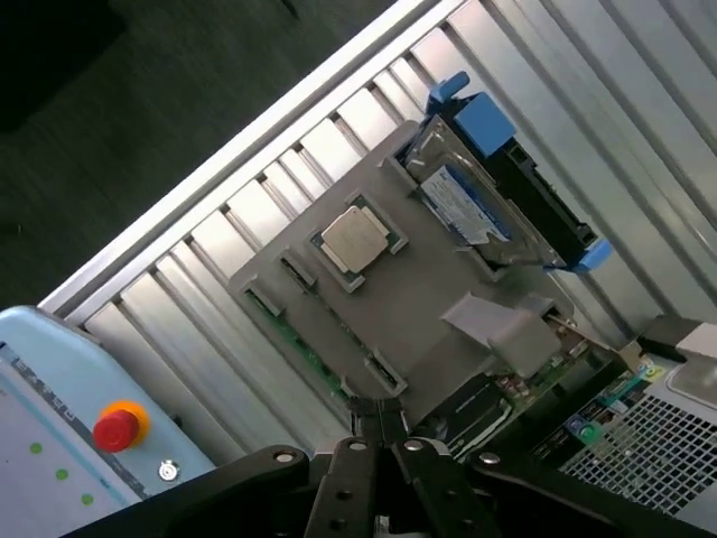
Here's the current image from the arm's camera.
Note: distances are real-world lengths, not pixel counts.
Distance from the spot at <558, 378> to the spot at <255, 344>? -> That's roughly 23.6 cm.
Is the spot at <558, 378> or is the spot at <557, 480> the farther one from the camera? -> The spot at <558, 378>, by depth.
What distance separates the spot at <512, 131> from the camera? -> Around 21.4 cm.
